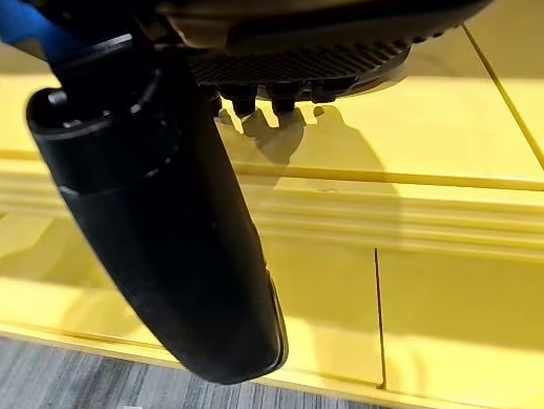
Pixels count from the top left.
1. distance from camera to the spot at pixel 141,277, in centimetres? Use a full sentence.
From where the picture was taken, the spot at pixel 141,277 is about 6.2 cm away.
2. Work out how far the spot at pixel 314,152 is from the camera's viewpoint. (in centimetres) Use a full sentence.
The spot at pixel 314,152 sits 17.0 cm from the camera.
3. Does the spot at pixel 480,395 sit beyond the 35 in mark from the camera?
No.
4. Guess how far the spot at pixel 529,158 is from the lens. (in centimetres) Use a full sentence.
Relative to the camera, the spot at pixel 529,158 sits at a depth of 15.9 cm.
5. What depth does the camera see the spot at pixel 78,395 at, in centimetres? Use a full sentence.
In this image, the depth of the spot at pixel 78,395 is roughly 65.8 cm.
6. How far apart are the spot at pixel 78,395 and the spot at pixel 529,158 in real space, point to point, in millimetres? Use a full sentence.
distance from the spot at pixel 78,395 to the spot at pixel 529,158 is roughly 847 mm
